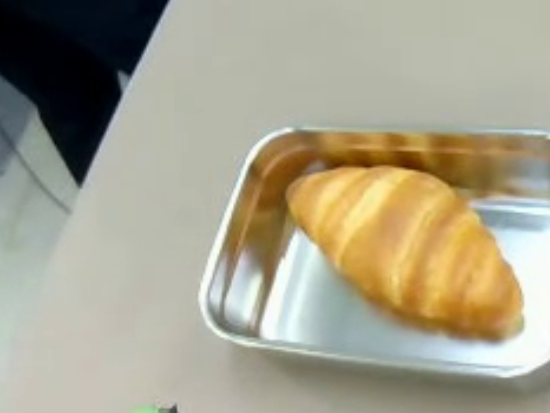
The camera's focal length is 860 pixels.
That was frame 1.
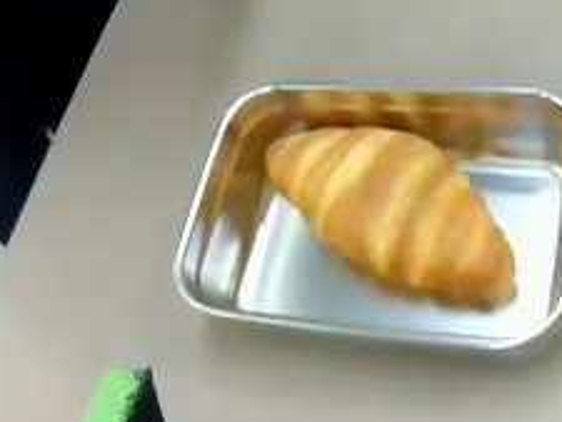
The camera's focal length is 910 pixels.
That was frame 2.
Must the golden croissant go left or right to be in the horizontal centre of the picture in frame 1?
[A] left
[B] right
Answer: [A] left
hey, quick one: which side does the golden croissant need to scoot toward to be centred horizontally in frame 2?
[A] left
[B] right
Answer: [A] left
